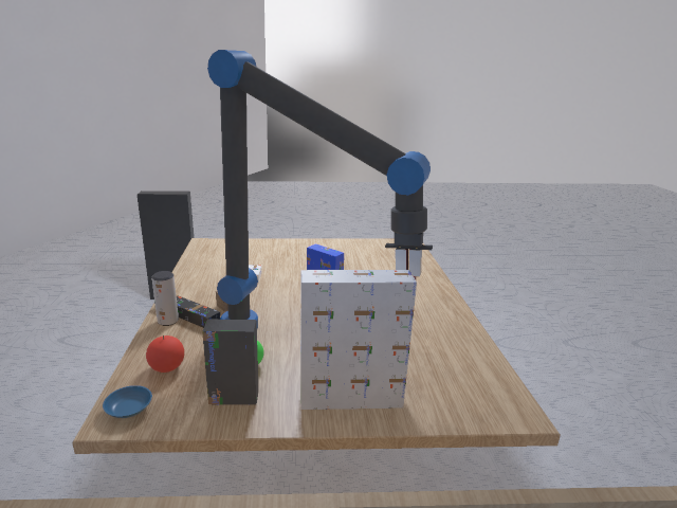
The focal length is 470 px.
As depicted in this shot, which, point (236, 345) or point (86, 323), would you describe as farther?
point (86, 323)

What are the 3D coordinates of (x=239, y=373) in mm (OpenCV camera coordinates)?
(-190, 228, 891)

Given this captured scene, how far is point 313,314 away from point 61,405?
153.2cm

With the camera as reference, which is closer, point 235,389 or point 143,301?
point 235,389

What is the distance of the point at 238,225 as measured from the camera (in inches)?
41.56

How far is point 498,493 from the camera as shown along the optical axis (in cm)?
57.2

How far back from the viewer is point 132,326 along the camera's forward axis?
2.397m

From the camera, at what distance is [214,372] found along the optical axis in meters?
0.887

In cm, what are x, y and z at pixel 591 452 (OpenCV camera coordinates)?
(91.1, 71.6, 174.8)

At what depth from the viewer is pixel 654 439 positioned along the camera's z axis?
1.826 m

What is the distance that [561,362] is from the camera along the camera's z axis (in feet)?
7.451

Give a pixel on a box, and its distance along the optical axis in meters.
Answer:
(231,361), 0.880 meters

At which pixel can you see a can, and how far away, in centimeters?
(165,297), 114.7 centimeters

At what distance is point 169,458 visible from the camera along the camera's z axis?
161.1cm

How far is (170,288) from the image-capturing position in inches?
45.19

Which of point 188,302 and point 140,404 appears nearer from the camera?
point 140,404

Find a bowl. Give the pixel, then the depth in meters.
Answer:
(127, 401), 0.906 meters

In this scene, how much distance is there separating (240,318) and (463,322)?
58.3cm

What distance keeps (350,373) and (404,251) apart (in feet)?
0.869

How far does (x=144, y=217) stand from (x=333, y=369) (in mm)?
1954
